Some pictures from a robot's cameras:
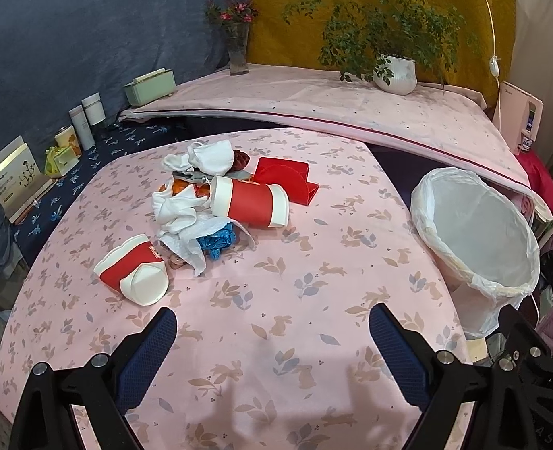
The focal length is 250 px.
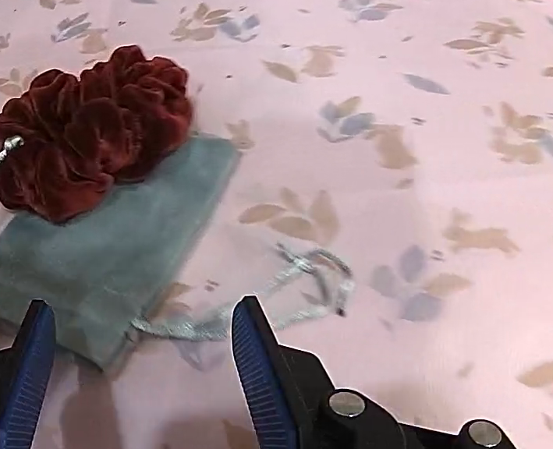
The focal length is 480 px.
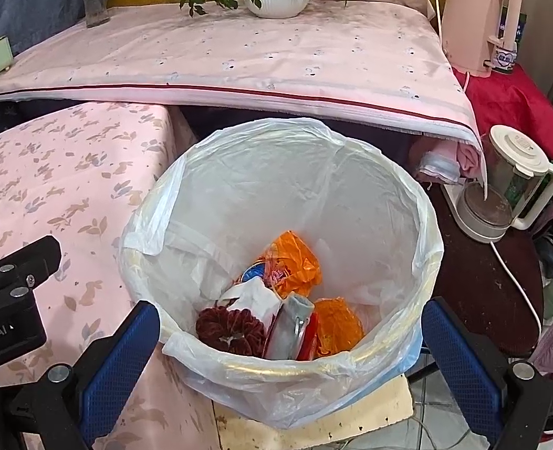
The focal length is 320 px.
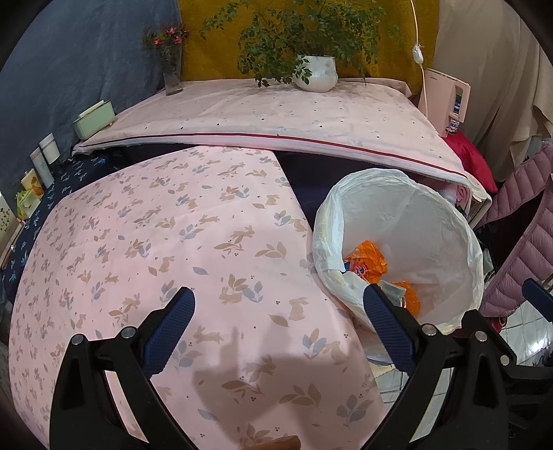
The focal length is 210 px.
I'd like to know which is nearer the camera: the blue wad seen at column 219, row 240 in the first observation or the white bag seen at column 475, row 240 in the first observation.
blue wad
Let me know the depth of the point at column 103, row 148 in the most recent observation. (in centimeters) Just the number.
53.7
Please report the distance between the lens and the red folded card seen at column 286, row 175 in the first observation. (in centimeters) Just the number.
34.1
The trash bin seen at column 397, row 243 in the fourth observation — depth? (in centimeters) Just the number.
36.4
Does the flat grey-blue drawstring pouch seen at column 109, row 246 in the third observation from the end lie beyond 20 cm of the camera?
no
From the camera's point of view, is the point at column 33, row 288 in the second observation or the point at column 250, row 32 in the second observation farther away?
point at column 250, row 32 in the second observation
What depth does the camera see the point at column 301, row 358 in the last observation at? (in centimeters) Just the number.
16.0
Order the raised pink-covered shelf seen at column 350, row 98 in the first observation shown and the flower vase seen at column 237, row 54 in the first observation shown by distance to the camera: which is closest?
raised pink-covered shelf
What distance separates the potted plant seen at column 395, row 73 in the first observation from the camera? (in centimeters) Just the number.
64.1
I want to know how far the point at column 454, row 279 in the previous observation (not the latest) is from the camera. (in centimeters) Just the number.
52.5
